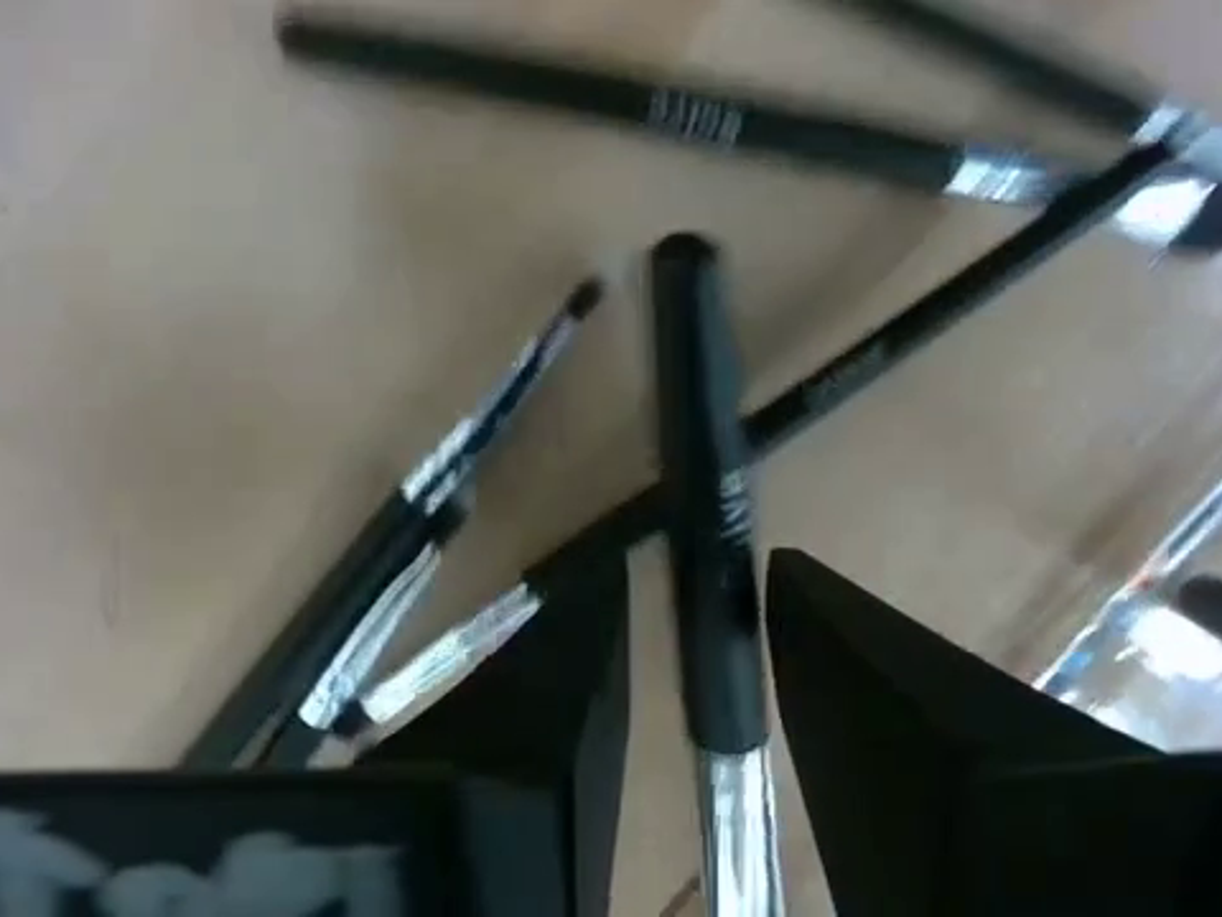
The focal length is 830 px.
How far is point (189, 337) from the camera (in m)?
0.103
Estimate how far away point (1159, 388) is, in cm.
13.4
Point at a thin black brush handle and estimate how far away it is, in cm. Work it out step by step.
Pixel: (703, 485)
Edges: (688, 234), (722, 753)
Span in pixels = √((722 − 688)² + (753 − 234)²) = 520 px
Actual span ≈ 6.6 cm
Distance from the camera = focal length × actual span / span in pixels = 830 × 6.6 / 520 = 10.5 cm
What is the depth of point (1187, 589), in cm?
13.3
